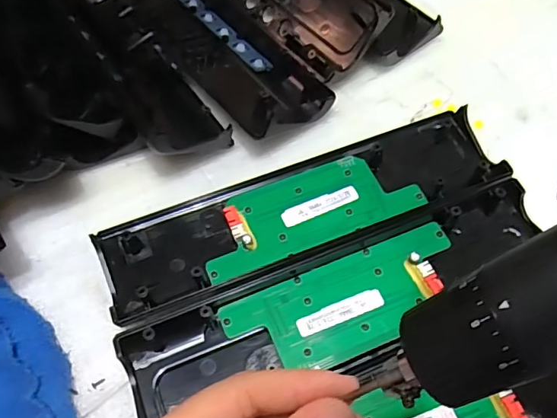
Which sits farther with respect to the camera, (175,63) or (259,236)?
(175,63)

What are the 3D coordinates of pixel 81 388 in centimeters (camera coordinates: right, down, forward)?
(-10.4, 9.5, 25.7)

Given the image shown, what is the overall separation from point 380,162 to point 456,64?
0.378 ft

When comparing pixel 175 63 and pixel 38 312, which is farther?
pixel 175 63

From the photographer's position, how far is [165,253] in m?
0.29

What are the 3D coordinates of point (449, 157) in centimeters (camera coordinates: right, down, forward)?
(11.3, -3.3, 32.3)

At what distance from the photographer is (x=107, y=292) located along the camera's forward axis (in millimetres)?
282

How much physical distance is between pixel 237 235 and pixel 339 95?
0.462 feet

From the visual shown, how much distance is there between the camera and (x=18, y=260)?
0.30 m

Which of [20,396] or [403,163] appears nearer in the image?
[20,396]

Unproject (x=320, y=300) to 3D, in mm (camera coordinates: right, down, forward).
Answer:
(23, 51, 269)

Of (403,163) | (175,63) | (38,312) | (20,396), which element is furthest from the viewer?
(175,63)

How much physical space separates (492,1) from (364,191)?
0.717 ft

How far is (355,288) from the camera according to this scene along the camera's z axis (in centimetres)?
27.2

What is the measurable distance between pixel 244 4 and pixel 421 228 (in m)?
0.24

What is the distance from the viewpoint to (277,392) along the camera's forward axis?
6.77 inches

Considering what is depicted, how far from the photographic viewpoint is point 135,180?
1.083 feet

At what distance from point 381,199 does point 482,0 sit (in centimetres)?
21.6

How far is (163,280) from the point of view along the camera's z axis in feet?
0.93

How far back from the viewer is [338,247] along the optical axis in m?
0.28

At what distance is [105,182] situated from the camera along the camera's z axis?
0.33 m

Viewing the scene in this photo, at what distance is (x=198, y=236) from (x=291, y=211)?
0.191ft

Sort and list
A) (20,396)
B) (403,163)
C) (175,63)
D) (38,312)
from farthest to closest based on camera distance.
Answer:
(175,63)
(403,163)
(38,312)
(20,396)
